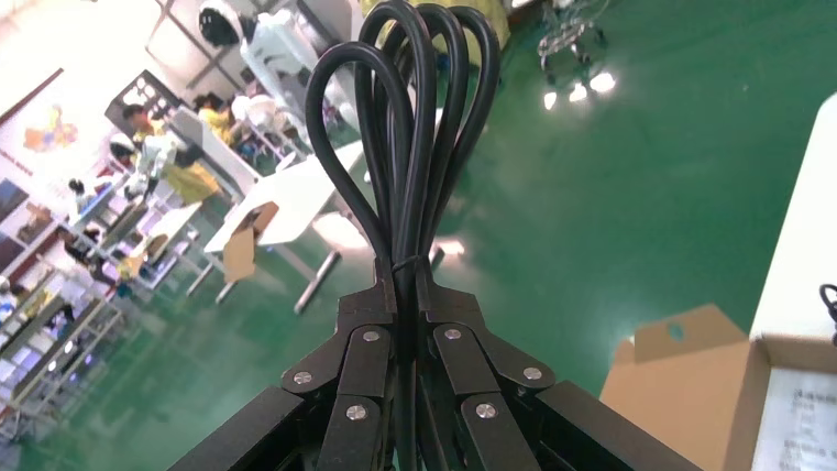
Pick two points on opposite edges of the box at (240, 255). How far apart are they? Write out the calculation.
Real span: about 37.9 cm
Edge pixels: (230, 282), (259, 206)
Apparent span = sqrt((259 - 230)^2 + (282 - 206)^2) = 81 px
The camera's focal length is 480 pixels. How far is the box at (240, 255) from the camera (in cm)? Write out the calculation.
Depth = focal length * real span / apparent span = 480 * 37.9 / 81 = 224.6 cm
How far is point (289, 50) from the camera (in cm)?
225.0
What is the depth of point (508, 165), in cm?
239.0
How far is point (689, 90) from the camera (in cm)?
197.5
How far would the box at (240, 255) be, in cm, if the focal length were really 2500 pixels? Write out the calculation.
Depth = focal length * real span / apparent span = 2500 * 37.9 / 81 = 1169.8 cm
